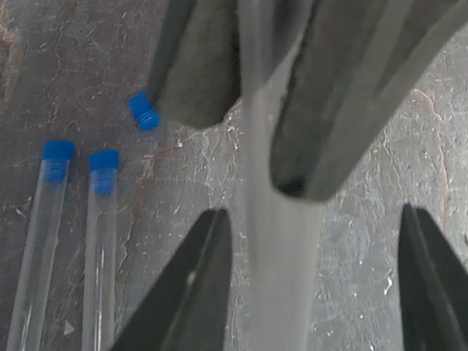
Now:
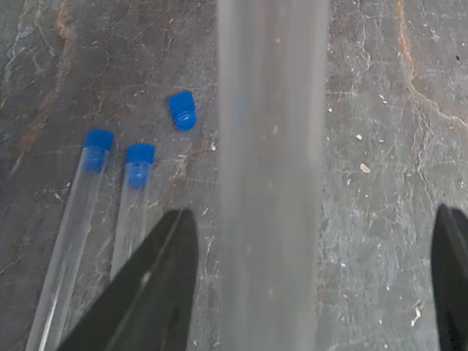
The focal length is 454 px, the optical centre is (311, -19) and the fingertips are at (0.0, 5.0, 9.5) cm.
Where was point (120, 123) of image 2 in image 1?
[79, 128]
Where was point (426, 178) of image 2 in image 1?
[392, 152]
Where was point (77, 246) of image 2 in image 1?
[46, 260]
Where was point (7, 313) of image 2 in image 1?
out of view
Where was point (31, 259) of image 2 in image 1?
out of view
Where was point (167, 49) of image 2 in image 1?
[123, 46]
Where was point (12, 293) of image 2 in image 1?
out of view
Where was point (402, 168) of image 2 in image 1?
[369, 145]
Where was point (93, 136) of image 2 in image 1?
[52, 146]
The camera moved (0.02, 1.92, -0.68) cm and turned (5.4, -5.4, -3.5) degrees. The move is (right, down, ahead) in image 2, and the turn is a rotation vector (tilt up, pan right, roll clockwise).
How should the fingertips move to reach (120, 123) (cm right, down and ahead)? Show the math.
Same point in image 1: (79, 128)
Lens distortion: small
With the camera's turn undone = (79, 128) rotated by (-5.4, 5.4, 3.5) degrees = (114, 156)
Parallax in y = 156 - 123 = 33 px
Pixels from centre = 156 - (-19) = 175 px
Depth = (focal length * move down - pixels from centre * move ahead) / parallax = (454 * 1.92 - 175 * (-0.68)) / 33 = (871.68 - (-119)) / 33 = 990.68 / 33 = 30.0 cm
Right of the camera: about -12.7 cm
Down from the camera: about 8.8 cm
Offset = (right, down, depth) - fingertips = (-12.7, 8.8, 30.0) - (0.0, 5.0, 9.5) = (-12.7, 3.8, 20.5) cm
Would closing now pinch that exact spot? no
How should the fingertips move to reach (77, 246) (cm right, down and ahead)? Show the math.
Same point in image 1: (46, 260)
Lens distortion: small
With the camera's turn undone = (46, 260) rotated by (-5.4, 5.4, 3.5) degrees = (69, 290)
Parallax in y = 290 - 246 = 44 px
Pixels from centre = 290 - (-19) = 309 px
Depth = (focal length * move down - pixels from centre * move ahead) / parallax = (454 * 1.92 - 309 * (-0.68)) / 44 = (871.68 - (-210.12)) / 44 = 1081.8 / 44 = 24.6 cm
Right of the camera: about -12.8 cm
Down from the camera: about 13.5 cm
Offset = (right, down, depth) - fingertips = (-12.8, 13.5, 24.6) - (0.0, 5.0, 9.5) = (-12.8, 8.5, 15.1) cm
Would closing now pinch that exact spot? no
